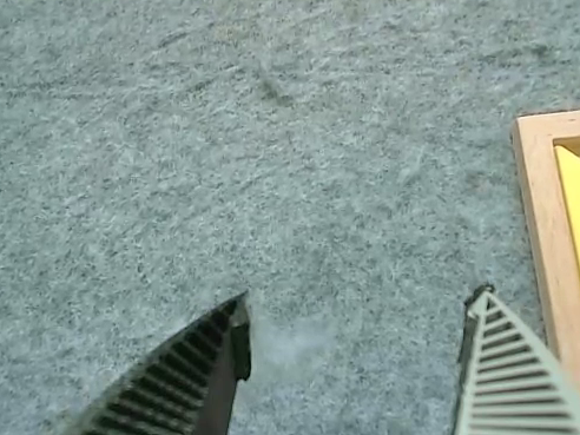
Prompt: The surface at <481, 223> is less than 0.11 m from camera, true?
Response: no

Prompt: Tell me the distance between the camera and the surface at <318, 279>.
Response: about 0.183 m

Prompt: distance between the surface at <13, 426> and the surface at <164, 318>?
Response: about 0.064 m

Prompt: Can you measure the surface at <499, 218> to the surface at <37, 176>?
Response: about 0.176 m

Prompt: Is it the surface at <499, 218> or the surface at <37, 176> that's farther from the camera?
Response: the surface at <37, 176>

